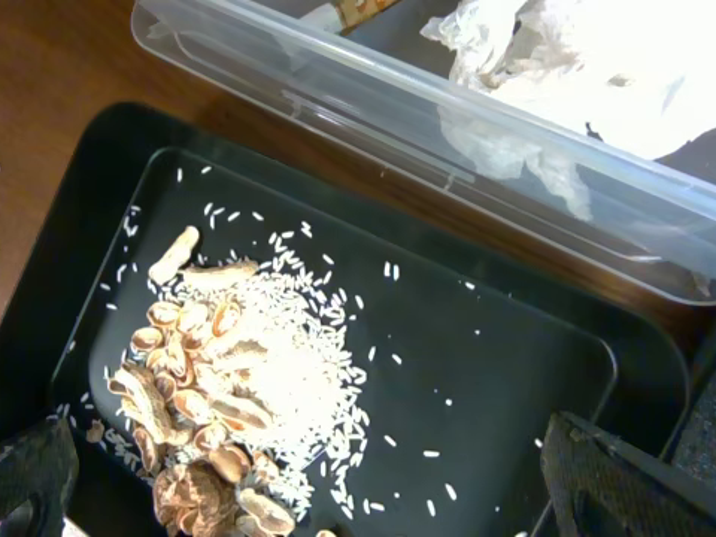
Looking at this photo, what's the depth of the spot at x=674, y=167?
0.199 m
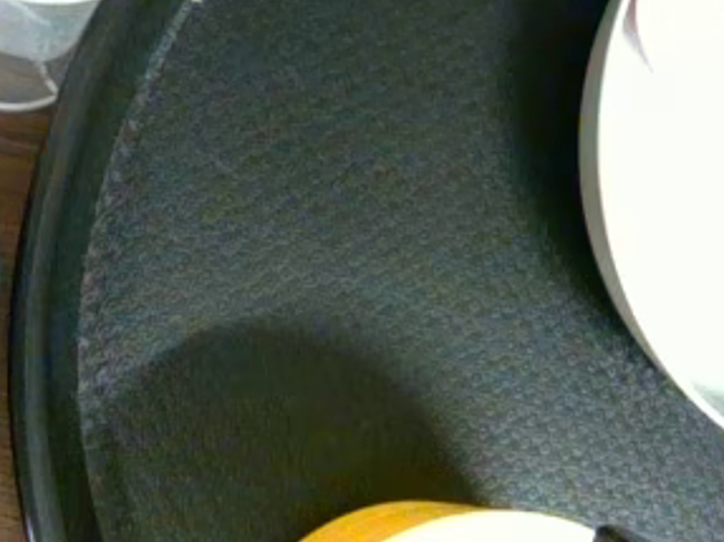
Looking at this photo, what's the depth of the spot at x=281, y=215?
0.213 m
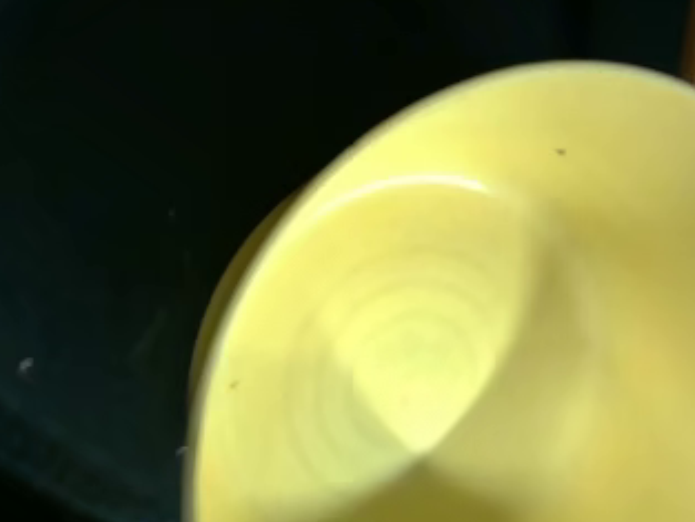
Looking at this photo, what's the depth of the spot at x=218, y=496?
0.128 m
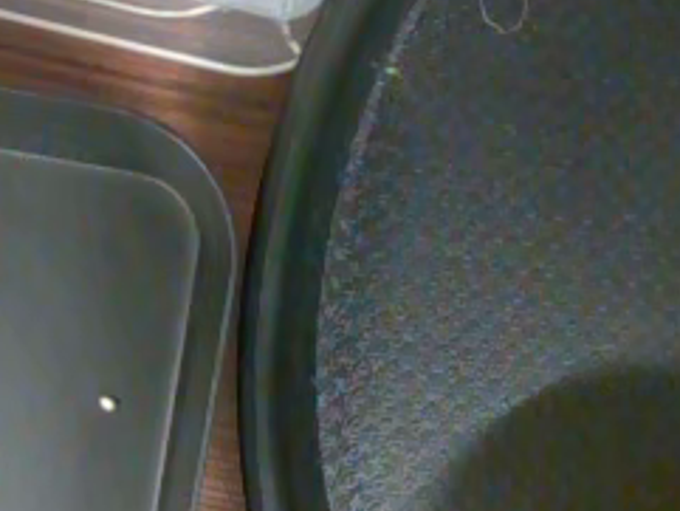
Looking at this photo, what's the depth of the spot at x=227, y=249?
0.202 m
